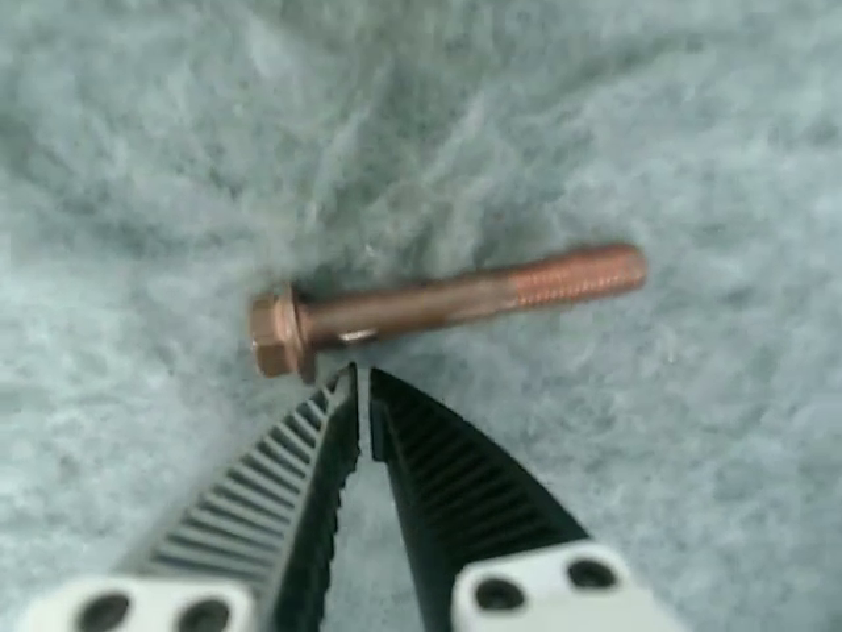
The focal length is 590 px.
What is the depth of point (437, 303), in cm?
11.4
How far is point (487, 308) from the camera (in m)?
0.12
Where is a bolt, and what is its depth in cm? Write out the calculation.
Position in the image: (441, 303)
Edges: (250, 339), (624, 293)
Span in pixels = sqrt((624 - 250)**2 + (339 - 293)**2) = 377 px
Real span ~ 7.3 cm
Distance = focal length * real span / span in pixels = 590 * 7.3 / 377 = 11.4 cm
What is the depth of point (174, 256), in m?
0.11
